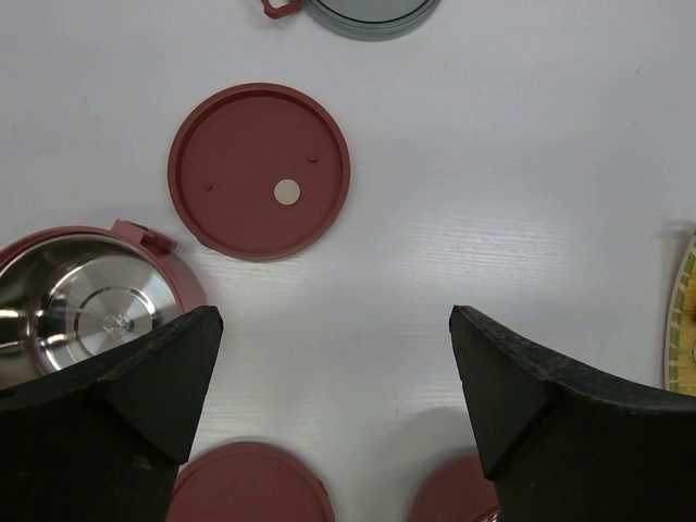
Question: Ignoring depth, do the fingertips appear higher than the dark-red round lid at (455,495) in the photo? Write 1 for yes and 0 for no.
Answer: 1

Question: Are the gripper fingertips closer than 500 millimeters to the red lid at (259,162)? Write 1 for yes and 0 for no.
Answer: 1

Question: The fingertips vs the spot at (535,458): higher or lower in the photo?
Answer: higher

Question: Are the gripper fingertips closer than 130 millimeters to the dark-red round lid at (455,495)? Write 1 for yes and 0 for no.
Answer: 0

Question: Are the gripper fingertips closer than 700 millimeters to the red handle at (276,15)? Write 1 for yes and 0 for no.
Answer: 1

